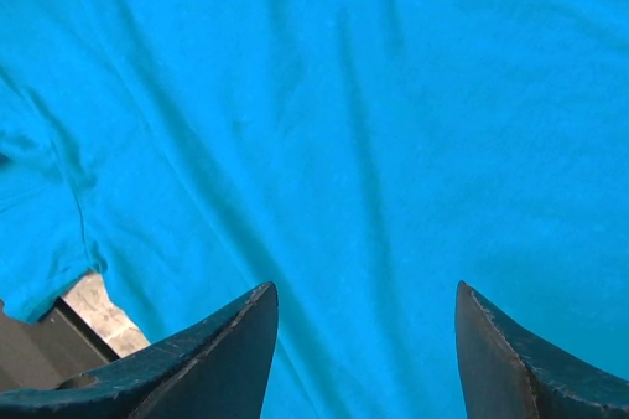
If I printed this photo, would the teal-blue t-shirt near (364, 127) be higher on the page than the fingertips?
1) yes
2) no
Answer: 1) yes
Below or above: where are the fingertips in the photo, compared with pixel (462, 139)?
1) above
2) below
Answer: 2) below
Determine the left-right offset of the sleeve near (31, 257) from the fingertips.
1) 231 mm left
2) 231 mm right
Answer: 1) 231 mm left
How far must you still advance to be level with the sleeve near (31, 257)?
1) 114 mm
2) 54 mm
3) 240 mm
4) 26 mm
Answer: 1) 114 mm
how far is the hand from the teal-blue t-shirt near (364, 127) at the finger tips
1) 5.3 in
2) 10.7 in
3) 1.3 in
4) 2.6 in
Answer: 1) 5.3 in
